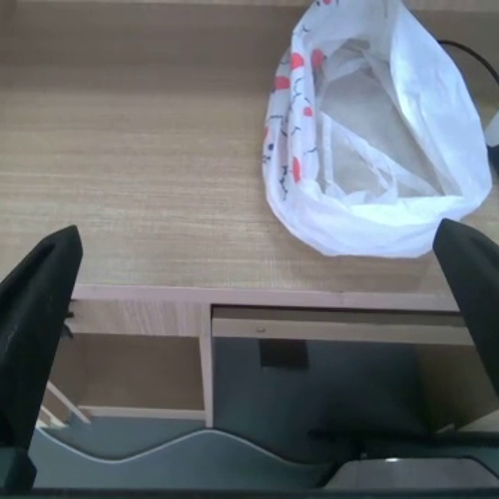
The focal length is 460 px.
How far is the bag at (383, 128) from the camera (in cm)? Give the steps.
Real size ~ 20.4 cm
Edges: (266, 128), (481, 128)
Apparent size = 481 - 266 = 215 px
Distance from the camera = focal length * real size / apparent size = 460 * 20.4 / 215 = 43.6 cm
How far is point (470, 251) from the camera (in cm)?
11.4
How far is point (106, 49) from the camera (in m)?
0.593
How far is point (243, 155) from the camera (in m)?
0.491
